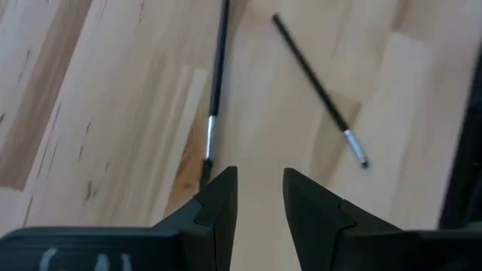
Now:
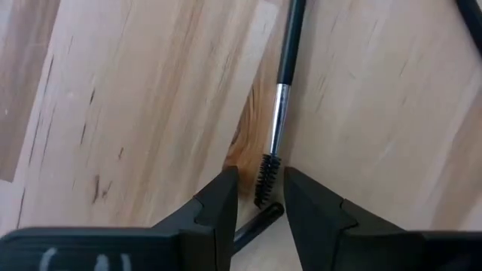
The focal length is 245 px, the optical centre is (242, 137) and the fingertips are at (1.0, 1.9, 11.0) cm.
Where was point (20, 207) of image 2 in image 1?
[28, 209]
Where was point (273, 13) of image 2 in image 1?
[204, 75]
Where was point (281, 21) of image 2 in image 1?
[209, 79]
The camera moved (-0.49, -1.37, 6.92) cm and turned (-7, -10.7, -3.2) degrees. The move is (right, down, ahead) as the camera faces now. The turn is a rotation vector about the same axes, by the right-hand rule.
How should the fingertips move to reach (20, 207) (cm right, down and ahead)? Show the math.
Match in image 1: (28, 209)
Lens distortion: small
With the camera's turn undone = (28, 209) rotated by (7, 10.7, 3.2) degrees = (99, 161)
Shift in x = 99 − 20 = 79 px
Pixels from centre = 99 − 242 = -143 px
Depth = (focal length × move right − pixels from centre × move ahead) / shift = (245 × (-0.49) − (-143) × 6.92) / 79 = (-120.05 − (-989.56)) / 79 = 869.51 / 79 = 11.0 cm
Right of the camera = (x − centre x) × depth / focal length = (20 − 242) × 11.0 / 245 = -10.0 cm
Down from the camera = (y − centre y) × depth / focal length = (207 − 137) × 11.0 / 245 = 3.1 cm
Offset = (right, down, depth) − fingertips = (-10.0, 3.1, 11.0) − (1.0, 1.9, 11.0) = (-11.0, 1.2, 0.0) cm
Between the fingers? no
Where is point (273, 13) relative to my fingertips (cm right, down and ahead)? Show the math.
Match in image 1: (204, 75)
Lens distortion: small
With the camera's turn undone = (204, 75) rotated by (7, 10.7, 3.2) degrees = (254, 42)
Shift in y = 42 − 13 = 29 px
Pixels from centre = 42 − 137 = -95 px
Depth = (focal length × move down − pixels from centre × move ahead) / shift = (245 × (-1.37) − (-95) × 6.92) / 29 = (-335.65 − (-657.4)) / 29 = 321.75 / 29 = 11.1 cm
Right of the camera = (x − centre x) × depth / focal length = (273 − 242) × 11.1 / 245 = 1.4 cm
Down from the camera = (y − centre y) × depth / focal length = (13 − 137) × 11.1 / 245 = -5.6 cm
Offset = (right, down, depth) − fingertips = (1.4, -5.6, 11.1) − (1.0, 1.9, 11.0) = (0.4, -7.5, 0.1) cm
Between the fingers? no
